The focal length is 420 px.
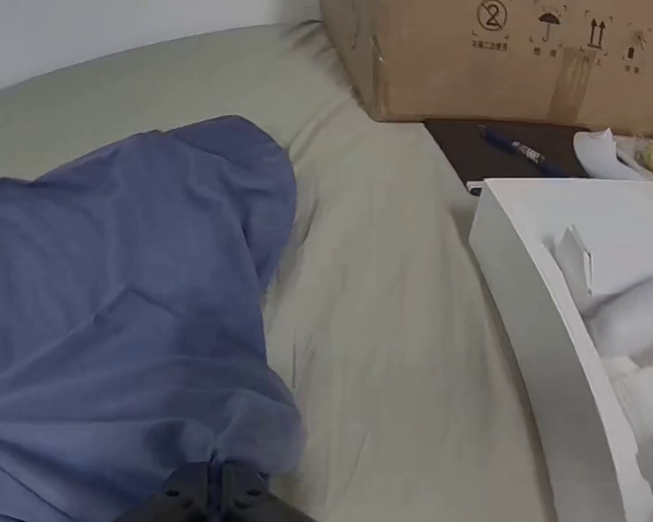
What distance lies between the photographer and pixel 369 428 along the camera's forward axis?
0.238 meters

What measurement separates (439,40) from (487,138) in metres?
0.127

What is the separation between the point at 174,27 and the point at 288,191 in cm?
83.6

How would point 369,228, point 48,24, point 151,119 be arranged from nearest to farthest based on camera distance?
point 369,228
point 151,119
point 48,24

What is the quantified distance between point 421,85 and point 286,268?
0.315 meters

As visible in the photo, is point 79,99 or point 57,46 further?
point 57,46

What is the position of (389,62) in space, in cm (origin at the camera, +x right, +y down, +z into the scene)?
(8.5, -23.3, 47.0)

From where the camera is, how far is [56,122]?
1.932 ft

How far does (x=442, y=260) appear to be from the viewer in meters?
0.338

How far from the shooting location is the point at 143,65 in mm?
769

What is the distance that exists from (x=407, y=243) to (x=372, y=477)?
0.194m

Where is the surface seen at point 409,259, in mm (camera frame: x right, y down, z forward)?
(68, -2, 339)

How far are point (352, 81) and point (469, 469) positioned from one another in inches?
21.89

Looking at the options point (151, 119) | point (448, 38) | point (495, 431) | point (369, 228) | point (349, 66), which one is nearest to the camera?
point (495, 431)

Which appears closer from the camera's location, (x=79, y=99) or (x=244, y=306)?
(x=244, y=306)

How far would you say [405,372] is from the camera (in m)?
0.266

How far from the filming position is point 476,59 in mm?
468

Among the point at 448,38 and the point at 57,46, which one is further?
the point at 57,46

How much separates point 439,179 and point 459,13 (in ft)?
0.669

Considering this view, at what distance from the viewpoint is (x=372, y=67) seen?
0.488 m

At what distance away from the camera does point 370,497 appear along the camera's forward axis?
208mm

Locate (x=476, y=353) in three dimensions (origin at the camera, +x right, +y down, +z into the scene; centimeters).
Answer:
(10.6, 6.0, 27.8)

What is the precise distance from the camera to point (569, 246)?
0.810ft
